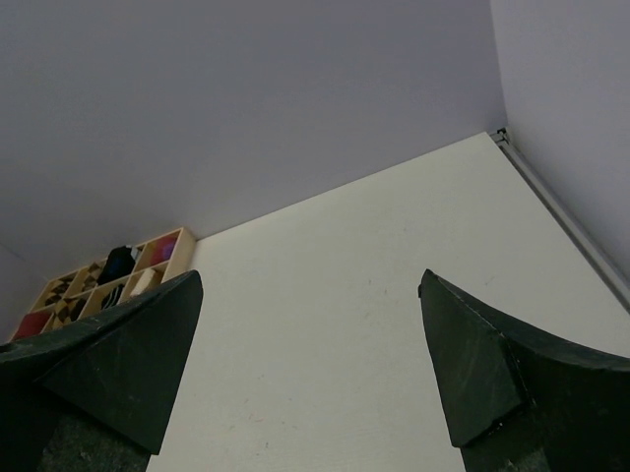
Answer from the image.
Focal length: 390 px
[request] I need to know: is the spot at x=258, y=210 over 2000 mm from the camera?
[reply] No.
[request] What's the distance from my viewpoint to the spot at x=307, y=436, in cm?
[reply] I'd say 49.1 cm.
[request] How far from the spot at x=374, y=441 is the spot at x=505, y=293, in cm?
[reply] I get 25.3 cm.
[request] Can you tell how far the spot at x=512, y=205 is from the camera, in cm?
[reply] 61.4 cm, roughly.
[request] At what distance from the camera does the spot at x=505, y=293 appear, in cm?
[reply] That's 51.3 cm.
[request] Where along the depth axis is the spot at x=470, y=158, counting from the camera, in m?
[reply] That's 0.734 m.
